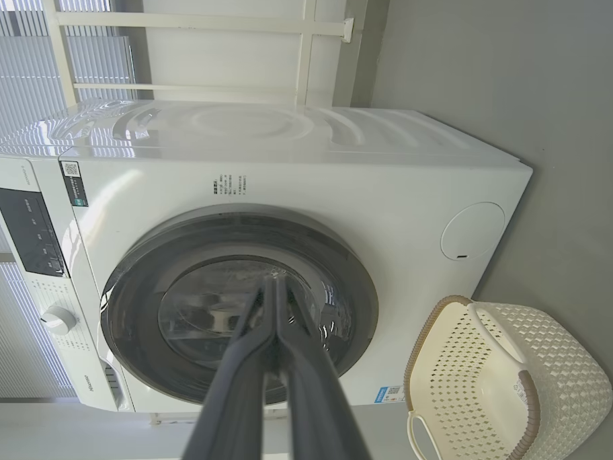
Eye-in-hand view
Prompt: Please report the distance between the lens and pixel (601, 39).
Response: Approx. 42.0 centimetres.

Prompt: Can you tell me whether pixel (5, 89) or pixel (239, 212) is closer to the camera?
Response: Pixel (239, 212).

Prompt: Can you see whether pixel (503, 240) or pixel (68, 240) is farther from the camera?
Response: Pixel (503, 240).

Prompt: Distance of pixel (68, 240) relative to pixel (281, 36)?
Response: Approx. 88.7 centimetres.

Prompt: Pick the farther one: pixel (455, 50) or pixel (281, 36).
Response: Pixel (281, 36).

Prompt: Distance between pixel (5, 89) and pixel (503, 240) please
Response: Approx. 147.0 centimetres.

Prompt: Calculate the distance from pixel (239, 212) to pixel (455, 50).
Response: Approx. 59.5 centimetres.

